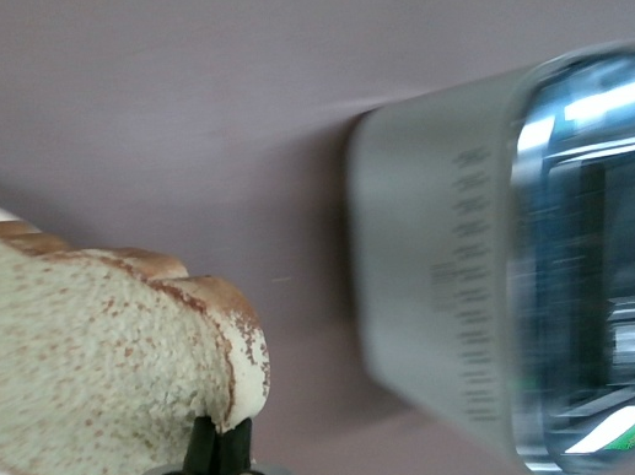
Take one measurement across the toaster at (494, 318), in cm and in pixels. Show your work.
Physical size ≈ 22.0 cm
Opposite edges: (494, 77), (494, 449)
Apparent size = 449 − 77 = 372 px
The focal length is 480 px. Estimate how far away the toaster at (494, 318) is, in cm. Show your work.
Depth = focal length × physical size ÷ apparent size = 480 × 22.0 ÷ 372 = 28.4 cm
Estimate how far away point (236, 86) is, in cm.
35.8
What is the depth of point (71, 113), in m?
0.322
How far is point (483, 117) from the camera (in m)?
0.253
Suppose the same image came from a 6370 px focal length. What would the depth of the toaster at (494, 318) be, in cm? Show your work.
Depth = focal length × physical size ÷ apparent size = 6370 × 22.0 ÷ 372 = 376.7 cm
